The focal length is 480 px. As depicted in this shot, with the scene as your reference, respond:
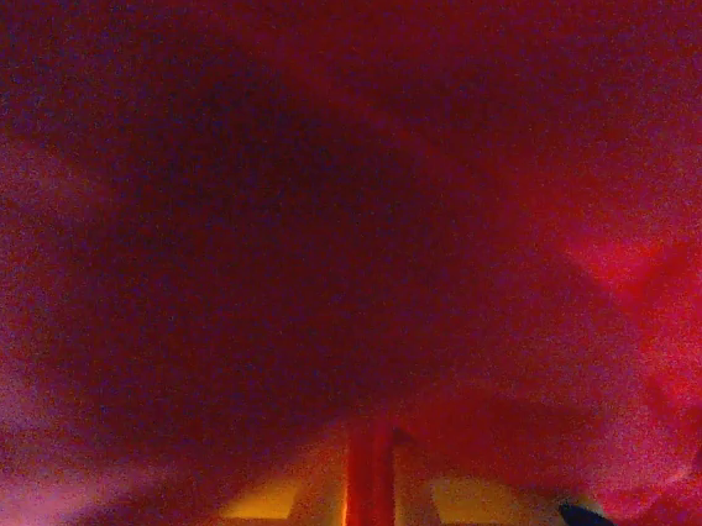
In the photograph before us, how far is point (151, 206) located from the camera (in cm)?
6.9

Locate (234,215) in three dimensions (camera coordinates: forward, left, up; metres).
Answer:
(0.070, 0.017, 0.007)

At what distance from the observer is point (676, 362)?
0.087 meters

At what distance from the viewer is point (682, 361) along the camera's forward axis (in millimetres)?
87

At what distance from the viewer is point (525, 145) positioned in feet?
0.239

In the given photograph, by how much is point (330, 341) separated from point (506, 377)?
0.097 feet

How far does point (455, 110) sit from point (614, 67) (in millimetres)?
23

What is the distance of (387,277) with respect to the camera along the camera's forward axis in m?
0.075

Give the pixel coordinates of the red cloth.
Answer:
[367,499]

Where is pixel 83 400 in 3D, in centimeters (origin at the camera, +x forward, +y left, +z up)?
(7.0, 3.9, -2.0)

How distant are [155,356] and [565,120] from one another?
70 millimetres

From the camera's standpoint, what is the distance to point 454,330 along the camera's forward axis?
0.076 m

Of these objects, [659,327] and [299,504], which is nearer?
[299,504]

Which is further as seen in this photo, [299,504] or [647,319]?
[647,319]

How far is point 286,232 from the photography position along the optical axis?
0.235 ft

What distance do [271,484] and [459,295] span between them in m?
0.040

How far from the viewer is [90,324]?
70 mm
